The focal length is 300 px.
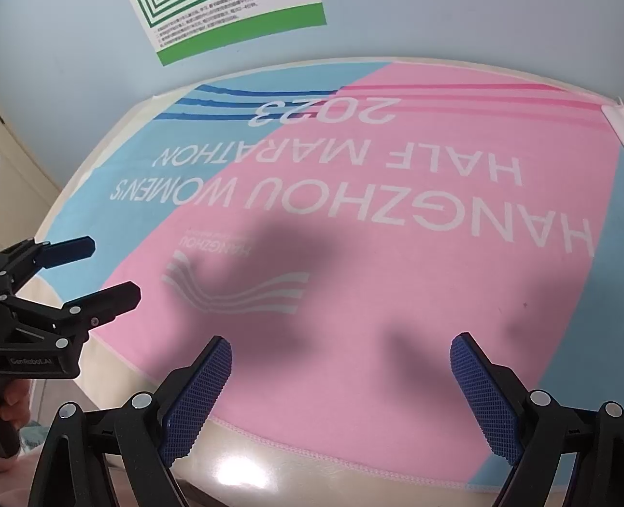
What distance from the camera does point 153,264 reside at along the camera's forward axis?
0.308 metres

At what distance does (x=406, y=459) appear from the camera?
15.2cm

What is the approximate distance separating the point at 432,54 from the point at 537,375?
53.7 cm

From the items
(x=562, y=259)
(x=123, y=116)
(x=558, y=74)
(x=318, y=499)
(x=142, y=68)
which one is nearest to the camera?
(x=318, y=499)

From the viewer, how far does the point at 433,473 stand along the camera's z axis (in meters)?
0.141

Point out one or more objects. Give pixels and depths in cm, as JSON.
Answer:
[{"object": "towel", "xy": [385, 244], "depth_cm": 24.3}]

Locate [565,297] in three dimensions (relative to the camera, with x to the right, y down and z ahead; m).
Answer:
(0.202, 0.035, 0.171)

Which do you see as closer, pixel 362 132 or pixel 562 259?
pixel 562 259

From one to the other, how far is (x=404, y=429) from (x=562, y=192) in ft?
0.897

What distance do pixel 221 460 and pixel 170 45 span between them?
84.8 cm

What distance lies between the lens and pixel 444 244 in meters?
0.228

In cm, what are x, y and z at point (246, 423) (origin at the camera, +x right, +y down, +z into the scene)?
(-5.2, 12.7, 19.3)

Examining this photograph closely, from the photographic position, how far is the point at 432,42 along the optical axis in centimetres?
40.4

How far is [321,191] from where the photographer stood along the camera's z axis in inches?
11.58

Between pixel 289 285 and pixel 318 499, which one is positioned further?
pixel 289 285

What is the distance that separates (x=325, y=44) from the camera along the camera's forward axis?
0.487 m

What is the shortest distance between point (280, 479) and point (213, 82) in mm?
732

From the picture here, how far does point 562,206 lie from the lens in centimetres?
21.1
